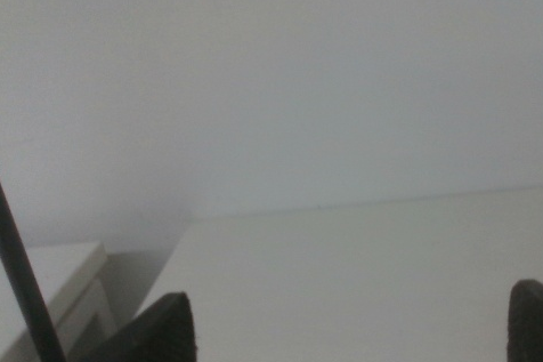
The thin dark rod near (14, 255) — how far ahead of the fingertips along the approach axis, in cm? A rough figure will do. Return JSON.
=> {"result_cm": 29}
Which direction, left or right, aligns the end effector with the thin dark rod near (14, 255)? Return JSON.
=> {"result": "left"}
